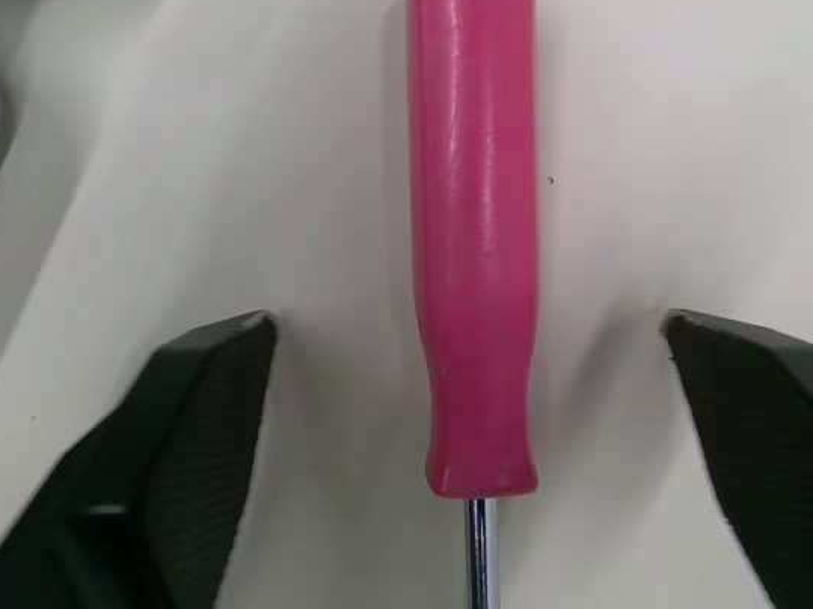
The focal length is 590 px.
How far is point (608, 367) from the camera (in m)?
0.104
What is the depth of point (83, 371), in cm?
10.2
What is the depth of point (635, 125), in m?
0.102
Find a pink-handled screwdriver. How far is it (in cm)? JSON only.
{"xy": [469, 213], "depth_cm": 8.8}
